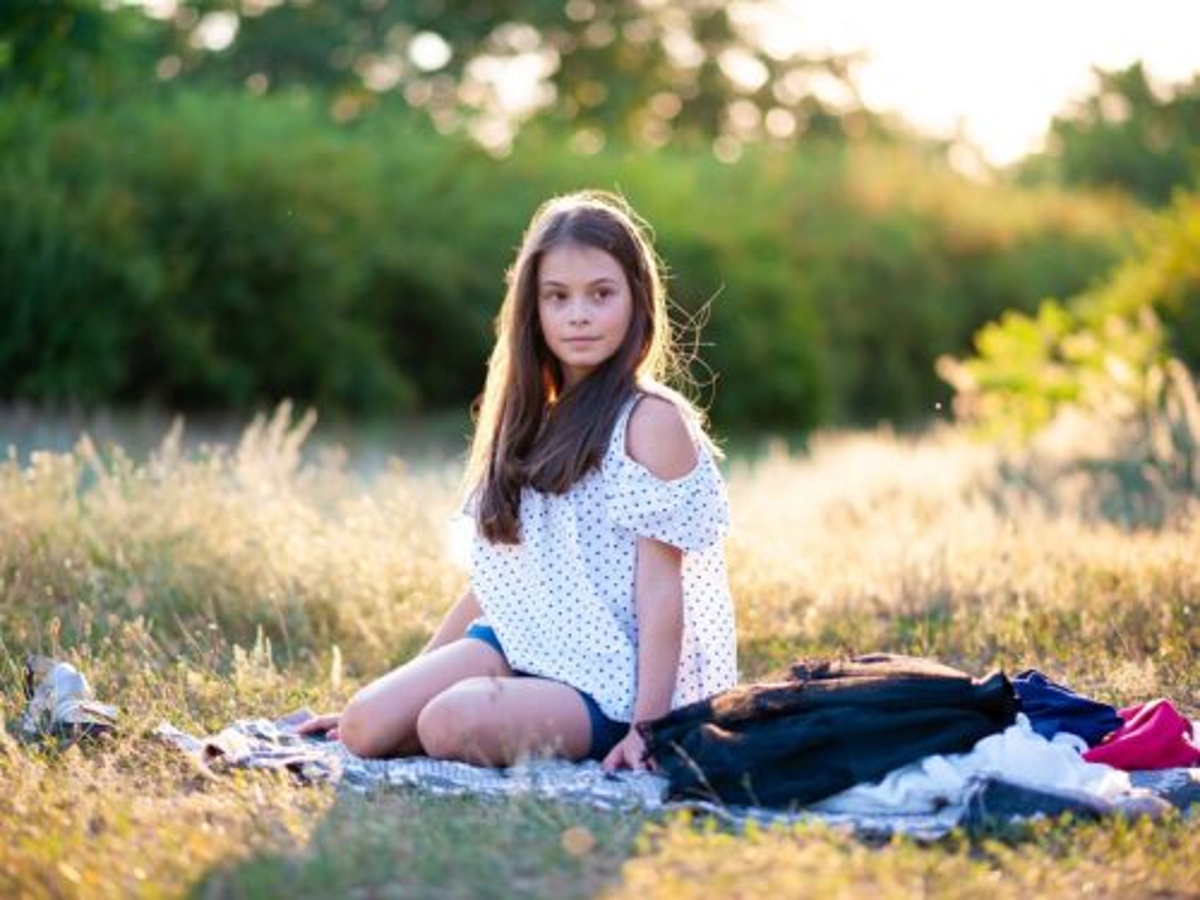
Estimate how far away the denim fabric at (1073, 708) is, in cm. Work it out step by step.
Edges: (1012, 679), (1116, 729)
Actual span: about 27.5 cm
Span in pixels = sqrt((1116 - 1012)^2 + (729 - 679)^2) = 115 px
Focal length: about 1710 px
Depth = focal length * actual span / span in pixels = 1710 * 27.5 / 115 = 408.9 cm
